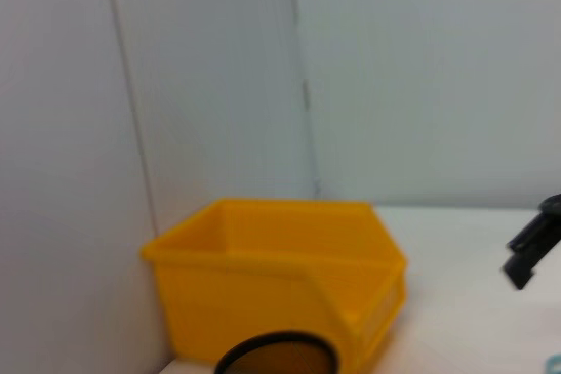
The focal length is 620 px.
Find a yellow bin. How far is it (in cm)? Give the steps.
Pixel: (248, 268)
Edge pixels: (157, 281), (404, 290)
Size in the image = sqrt((404 - 157)**2 + (290 - 281)**2) = 247 px
True size ~ 23.8 cm
Depth = focal length * true size / size in the image = 620 * 23.8 / 247 = 59.7 cm
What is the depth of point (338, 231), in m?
0.642
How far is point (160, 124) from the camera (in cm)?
63.4
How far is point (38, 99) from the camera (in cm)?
49.5
